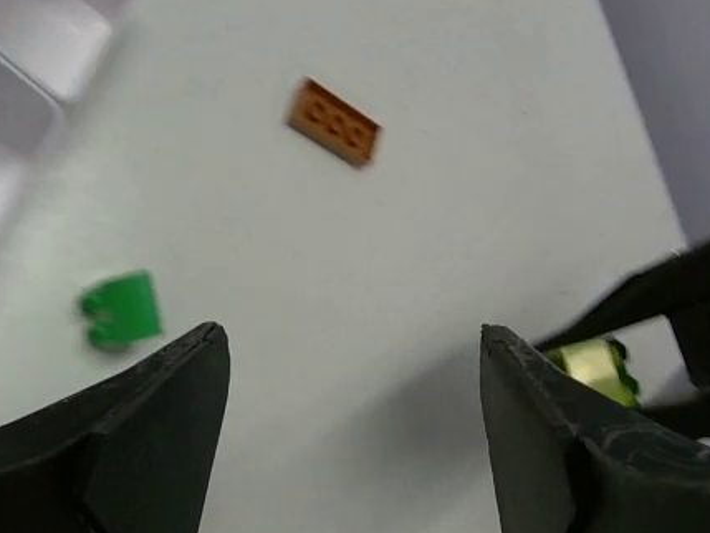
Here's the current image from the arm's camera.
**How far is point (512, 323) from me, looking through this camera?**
It's roughly 51.8cm from the lens.

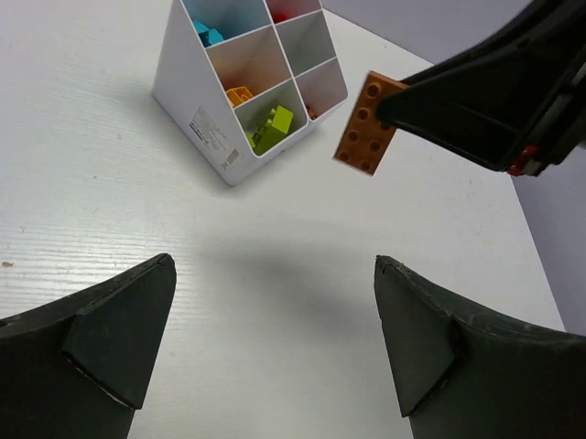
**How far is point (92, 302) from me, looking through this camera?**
It's roughly 9.2cm from the lens.

